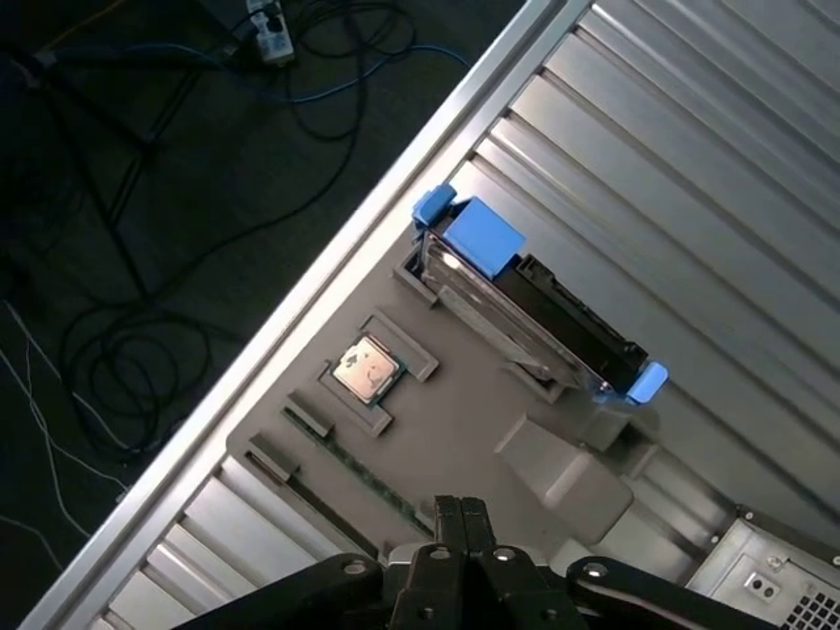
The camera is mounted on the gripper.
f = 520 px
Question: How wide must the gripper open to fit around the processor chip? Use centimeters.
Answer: 4

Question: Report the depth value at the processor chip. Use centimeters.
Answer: 33

